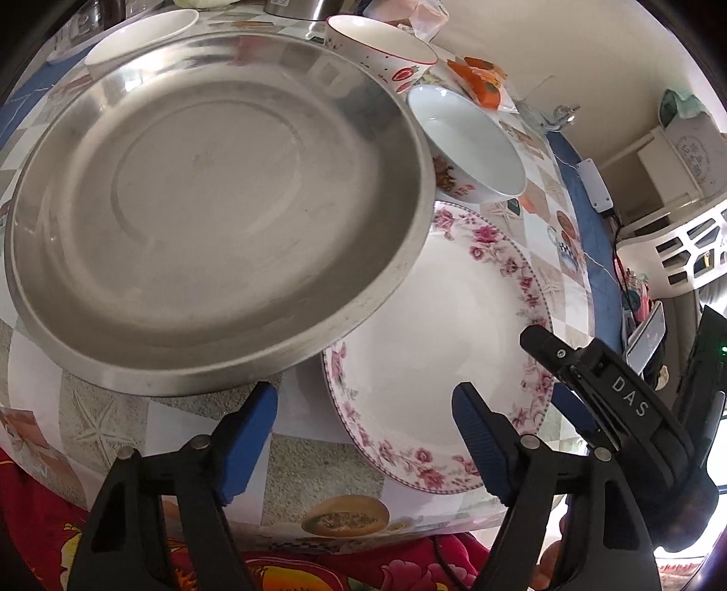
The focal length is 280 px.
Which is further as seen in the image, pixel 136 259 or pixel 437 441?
pixel 437 441

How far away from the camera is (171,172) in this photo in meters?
0.110

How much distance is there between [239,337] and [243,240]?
1.93 inches

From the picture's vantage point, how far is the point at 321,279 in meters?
0.123

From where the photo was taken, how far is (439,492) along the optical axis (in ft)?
0.393

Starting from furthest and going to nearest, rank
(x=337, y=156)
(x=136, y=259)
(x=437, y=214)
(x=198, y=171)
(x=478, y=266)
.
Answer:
(x=478, y=266) → (x=437, y=214) → (x=337, y=156) → (x=198, y=171) → (x=136, y=259)

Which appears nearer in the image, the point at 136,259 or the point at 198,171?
the point at 136,259

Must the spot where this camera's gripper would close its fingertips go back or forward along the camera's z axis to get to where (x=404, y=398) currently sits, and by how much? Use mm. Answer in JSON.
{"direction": "forward", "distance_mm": 24}

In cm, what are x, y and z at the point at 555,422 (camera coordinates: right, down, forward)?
(19.0, 10.8, 21.1)

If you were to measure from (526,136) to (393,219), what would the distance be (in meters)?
0.416

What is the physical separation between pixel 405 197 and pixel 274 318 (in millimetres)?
84

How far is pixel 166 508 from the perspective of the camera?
0.303 ft

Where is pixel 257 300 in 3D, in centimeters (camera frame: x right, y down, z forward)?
(-4.5, -0.5, 11.5)

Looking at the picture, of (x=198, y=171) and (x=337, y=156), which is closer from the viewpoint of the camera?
(x=198, y=171)

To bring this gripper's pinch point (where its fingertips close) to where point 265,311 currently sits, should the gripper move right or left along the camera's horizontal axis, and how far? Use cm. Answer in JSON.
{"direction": "left", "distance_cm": 4.1}

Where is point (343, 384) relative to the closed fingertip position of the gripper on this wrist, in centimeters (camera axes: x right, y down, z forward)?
(-0.9, 0.0, 0.1)

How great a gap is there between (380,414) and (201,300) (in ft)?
0.352

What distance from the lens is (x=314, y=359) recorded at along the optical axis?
14.4 centimetres

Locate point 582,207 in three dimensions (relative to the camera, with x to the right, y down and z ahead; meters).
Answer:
(0.392, -0.186, 0.355)

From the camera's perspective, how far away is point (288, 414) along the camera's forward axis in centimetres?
13.3

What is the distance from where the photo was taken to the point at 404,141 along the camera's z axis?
5.35 inches

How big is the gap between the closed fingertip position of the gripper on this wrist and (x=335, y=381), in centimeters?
1.5

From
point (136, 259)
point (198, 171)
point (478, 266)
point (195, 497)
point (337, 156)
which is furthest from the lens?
point (478, 266)

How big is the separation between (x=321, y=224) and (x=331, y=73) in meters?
0.121

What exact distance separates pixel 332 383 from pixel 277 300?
43mm

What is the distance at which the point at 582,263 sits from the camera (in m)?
0.296

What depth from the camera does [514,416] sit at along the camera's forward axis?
172mm
